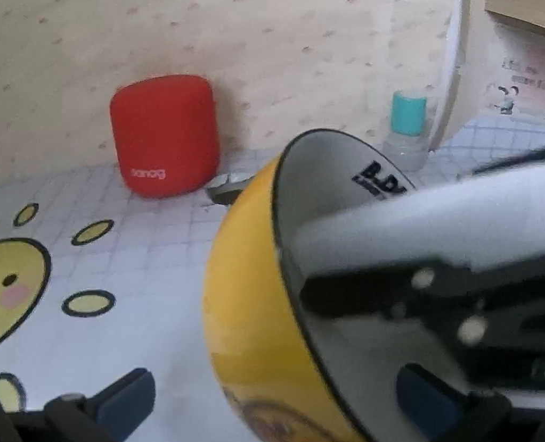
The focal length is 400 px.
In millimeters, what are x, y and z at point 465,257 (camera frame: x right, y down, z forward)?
(59, 10, 113)

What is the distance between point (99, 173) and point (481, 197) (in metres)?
0.304

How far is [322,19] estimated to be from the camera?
28.5 cm

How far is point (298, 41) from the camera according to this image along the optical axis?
295 millimetres

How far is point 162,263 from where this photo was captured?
0.764 ft

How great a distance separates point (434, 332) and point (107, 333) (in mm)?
159

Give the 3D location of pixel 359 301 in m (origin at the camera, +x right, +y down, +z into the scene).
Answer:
(0.029, 0.026, 0.130)

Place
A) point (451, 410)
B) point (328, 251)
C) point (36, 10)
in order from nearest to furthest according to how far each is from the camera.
1. point (451, 410)
2. point (328, 251)
3. point (36, 10)

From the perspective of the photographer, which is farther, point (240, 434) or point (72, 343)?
point (72, 343)

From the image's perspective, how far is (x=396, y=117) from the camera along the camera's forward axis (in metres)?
0.301

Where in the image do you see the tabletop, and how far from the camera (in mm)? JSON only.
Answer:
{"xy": [139, 275], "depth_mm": 225}

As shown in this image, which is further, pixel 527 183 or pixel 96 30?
pixel 96 30

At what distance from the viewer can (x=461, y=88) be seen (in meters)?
0.305

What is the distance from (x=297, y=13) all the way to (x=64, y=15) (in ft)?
0.588

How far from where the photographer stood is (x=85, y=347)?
18.3 centimetres

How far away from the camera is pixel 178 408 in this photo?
0.158m

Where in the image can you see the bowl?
[261, 318]

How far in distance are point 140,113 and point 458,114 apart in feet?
0.846

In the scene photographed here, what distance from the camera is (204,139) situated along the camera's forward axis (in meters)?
0.282

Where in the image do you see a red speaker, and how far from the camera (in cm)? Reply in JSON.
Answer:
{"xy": [165, 137], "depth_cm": 26.0}
